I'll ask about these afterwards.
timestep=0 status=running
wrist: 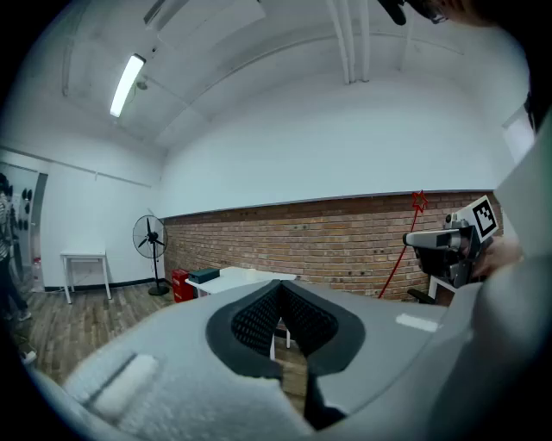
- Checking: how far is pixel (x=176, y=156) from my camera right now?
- 218.7 centimeters.
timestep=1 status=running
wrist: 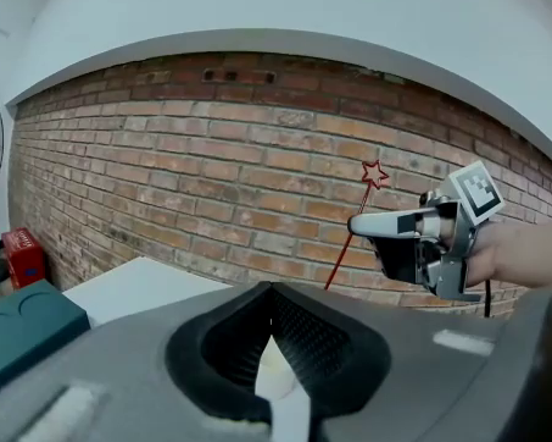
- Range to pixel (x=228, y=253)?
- 52.6 centimeters.
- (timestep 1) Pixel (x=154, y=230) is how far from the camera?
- 53.9 centimeters.
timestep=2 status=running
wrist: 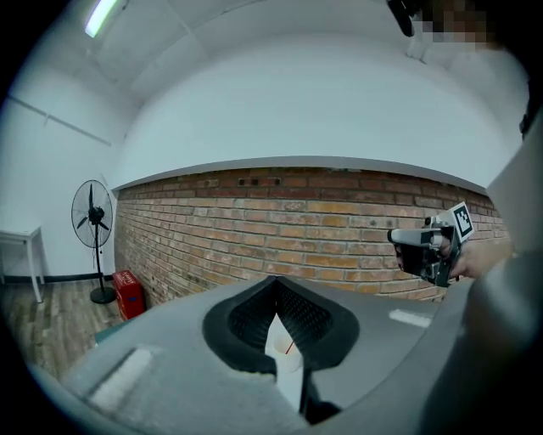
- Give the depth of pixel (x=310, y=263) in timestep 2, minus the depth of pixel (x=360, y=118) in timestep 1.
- 9.5 centimeters.
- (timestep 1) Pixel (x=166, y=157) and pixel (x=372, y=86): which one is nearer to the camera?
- Pixel (x=372, y=86).
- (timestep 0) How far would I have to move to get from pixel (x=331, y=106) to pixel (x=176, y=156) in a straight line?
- 292.0 centimeters.
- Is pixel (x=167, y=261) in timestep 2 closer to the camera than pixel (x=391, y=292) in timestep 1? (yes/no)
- No.
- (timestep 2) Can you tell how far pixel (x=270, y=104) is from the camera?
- 51.4 centimeters.
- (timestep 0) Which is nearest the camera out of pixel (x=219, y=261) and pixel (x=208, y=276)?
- Pixel (x=208, y=276).
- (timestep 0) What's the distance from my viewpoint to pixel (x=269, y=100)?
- 133.0 centimeters.
